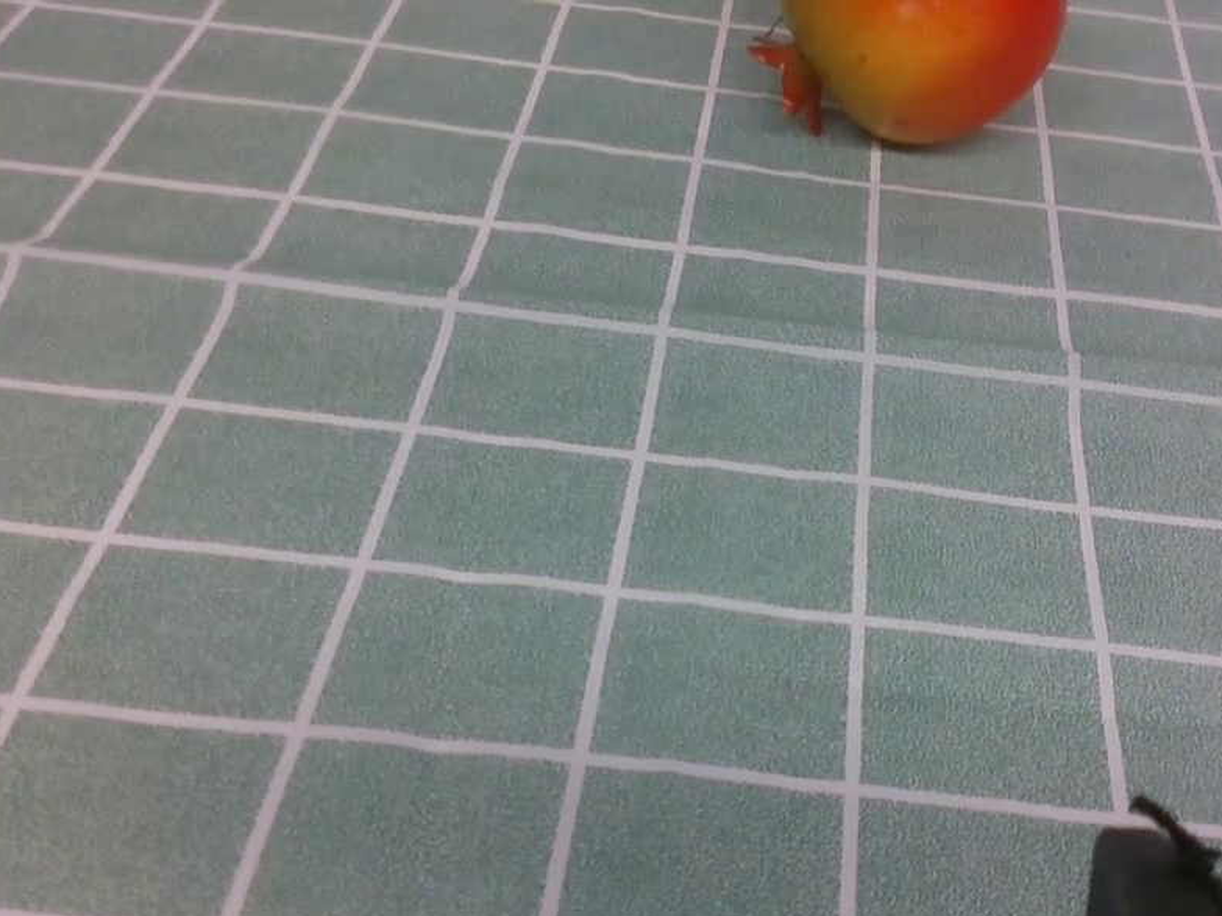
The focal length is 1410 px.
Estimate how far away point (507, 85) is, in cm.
40.2
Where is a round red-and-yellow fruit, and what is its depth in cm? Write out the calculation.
Location: (921, 64)
Opposite edges: (784, 72), (1043, 72)
Size in pixels = 1043 - 784 = 259 px
Actual size ≈ 7.1 cm
Distance = focal length * actual size / size in pixels = 1410 * 7.1 / 259 = 38.7 cm
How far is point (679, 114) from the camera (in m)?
0.40
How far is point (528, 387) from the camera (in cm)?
31.4
